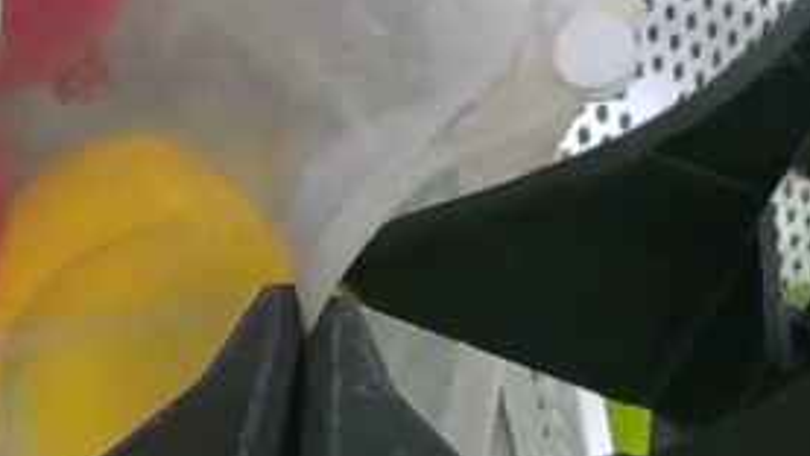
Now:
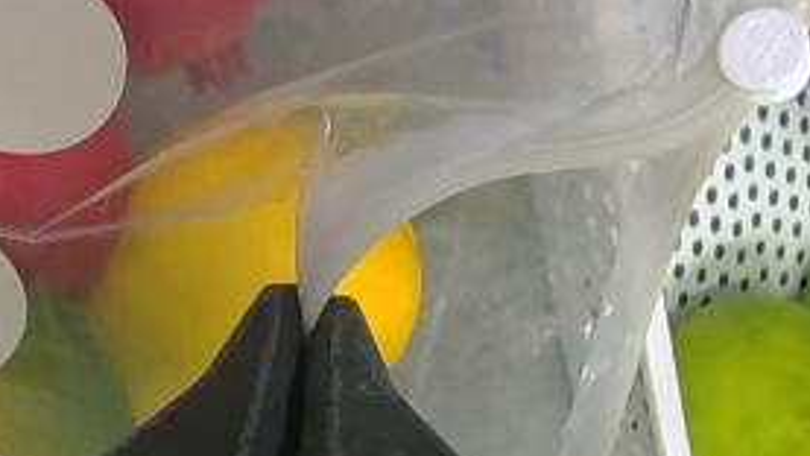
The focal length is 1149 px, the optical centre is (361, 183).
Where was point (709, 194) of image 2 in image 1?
hidden
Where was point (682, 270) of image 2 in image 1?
hidden
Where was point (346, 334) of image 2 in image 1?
on the gripper
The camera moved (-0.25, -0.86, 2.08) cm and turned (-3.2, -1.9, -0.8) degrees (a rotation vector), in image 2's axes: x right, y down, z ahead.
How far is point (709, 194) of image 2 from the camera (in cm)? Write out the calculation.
Match in image 1: hidden, so can't triangulate
Depth ≈ 44.2 cm
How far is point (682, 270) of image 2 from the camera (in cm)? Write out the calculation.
Match in image 1: hidden, so can't triangulate
Depth ≈ 43.8 cm
